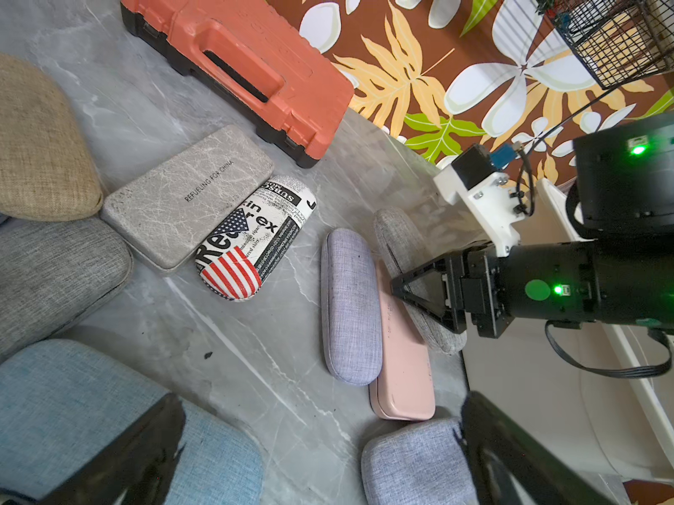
The gap between the jaw tips and the blue case at (49, 411) is about 146 mm.
